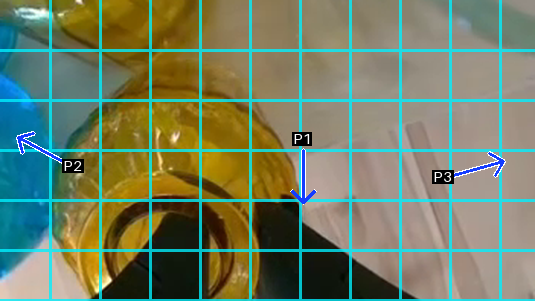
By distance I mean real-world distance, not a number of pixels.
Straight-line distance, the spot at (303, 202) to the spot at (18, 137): 23.4 cm.
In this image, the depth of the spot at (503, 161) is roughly 34.9 cm.
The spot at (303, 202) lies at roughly 34.8 cm from the camera.
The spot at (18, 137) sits 13.9 cm from the camera.
